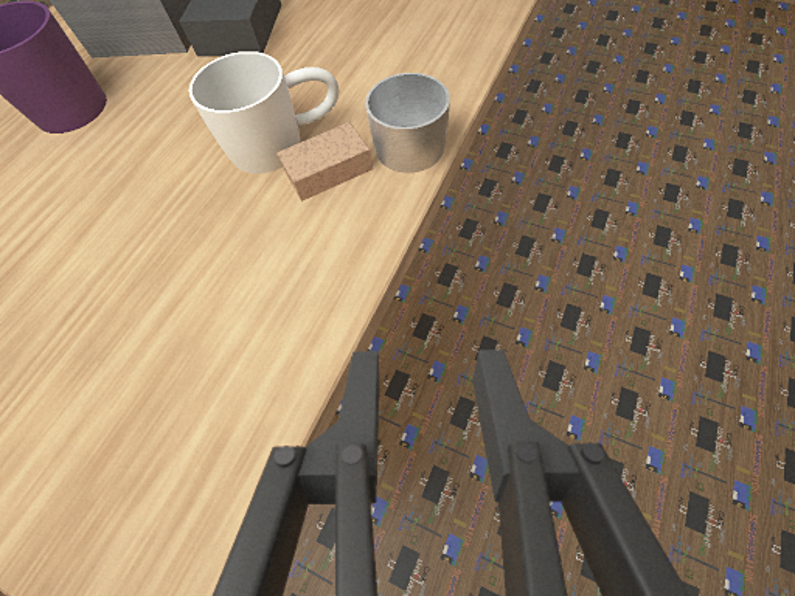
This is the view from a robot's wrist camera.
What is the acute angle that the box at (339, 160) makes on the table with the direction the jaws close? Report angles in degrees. 28 degrees
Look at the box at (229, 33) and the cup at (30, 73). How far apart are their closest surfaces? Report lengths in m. 0.10 meters
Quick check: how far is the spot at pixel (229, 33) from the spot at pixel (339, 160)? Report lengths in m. 0.23 meters
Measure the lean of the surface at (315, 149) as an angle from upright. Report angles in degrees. 90 degrees
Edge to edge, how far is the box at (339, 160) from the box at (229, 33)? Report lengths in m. 0.18 meters
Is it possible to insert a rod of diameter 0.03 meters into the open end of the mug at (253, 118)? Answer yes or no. Yes
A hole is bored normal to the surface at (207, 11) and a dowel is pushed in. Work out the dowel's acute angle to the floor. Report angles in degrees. 89 degrees
